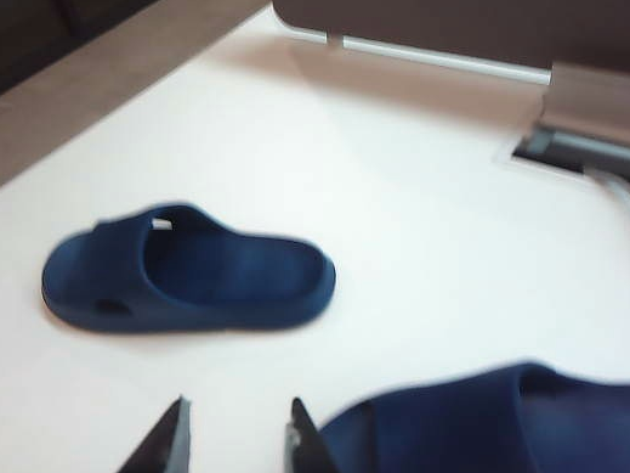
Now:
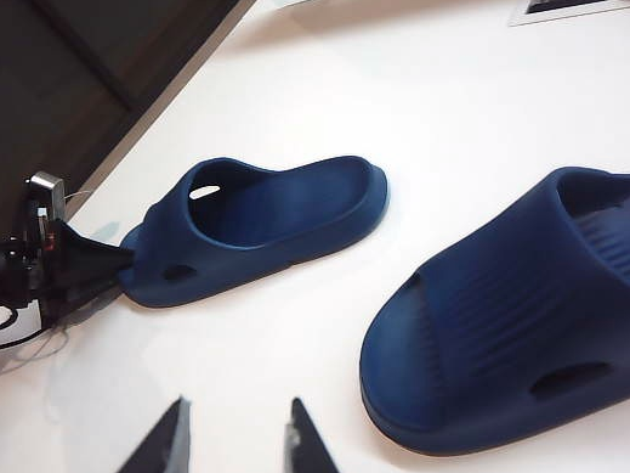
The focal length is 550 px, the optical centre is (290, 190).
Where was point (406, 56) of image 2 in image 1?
[393, 149]
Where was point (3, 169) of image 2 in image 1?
out of view
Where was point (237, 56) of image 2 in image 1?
[224, 69]
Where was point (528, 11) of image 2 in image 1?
[513, 154]
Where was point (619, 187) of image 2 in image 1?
[560, 387]
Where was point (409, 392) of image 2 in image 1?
out of view
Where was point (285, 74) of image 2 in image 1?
[272, 114]
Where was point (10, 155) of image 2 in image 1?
out of view
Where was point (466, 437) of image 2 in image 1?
out of view
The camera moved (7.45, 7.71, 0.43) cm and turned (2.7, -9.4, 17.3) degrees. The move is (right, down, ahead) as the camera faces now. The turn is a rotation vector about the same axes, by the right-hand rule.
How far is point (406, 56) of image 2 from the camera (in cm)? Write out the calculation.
In image 1: (393, 149)
Lens distortion: small
Without the rotation = (393, 149) rotated by (-2.7, 9.4, -17.3) degrees = (474, 130)
Disparity in y = 130 - 56 = 74 px
Pixels from centre = 130 - 190 = -60 px
Depth = (focal length * move down - pixels from centre * move ahead) / disparity = (550 * 7.71 - (-60) * 0.43) / 74 = (4240.5 - (-25.8)) / 74 = 4266.3 / 74 = 57.7 cm
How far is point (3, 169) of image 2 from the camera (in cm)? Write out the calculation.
In image 1: out of view, so can't triangulate
Depth by eye ≈ 269.0 cm
